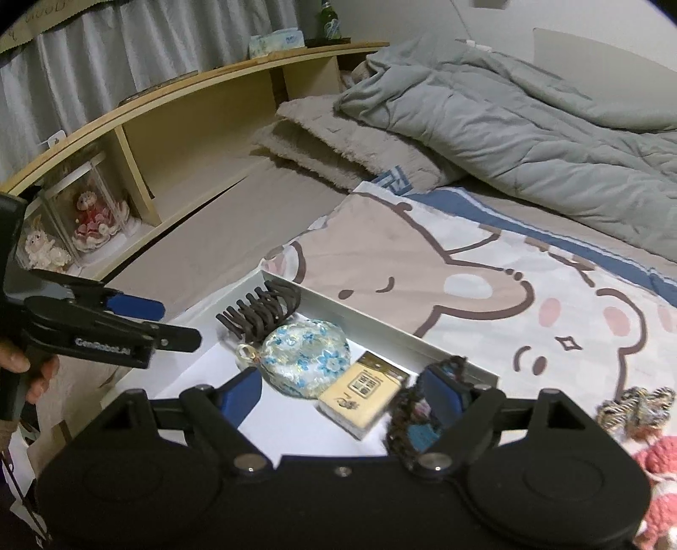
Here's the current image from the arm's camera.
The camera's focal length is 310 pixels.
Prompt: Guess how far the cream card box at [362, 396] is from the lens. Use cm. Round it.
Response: Depth: 28 cm.

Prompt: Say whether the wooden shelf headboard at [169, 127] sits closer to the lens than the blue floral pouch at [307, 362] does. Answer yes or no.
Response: no

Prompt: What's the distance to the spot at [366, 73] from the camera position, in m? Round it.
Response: Maybe 0.58 m.

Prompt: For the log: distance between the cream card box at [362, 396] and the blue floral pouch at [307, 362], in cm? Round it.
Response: About 7 cm apart.

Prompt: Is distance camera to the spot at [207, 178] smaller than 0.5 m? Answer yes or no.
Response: no

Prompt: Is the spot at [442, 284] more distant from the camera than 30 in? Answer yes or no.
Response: no

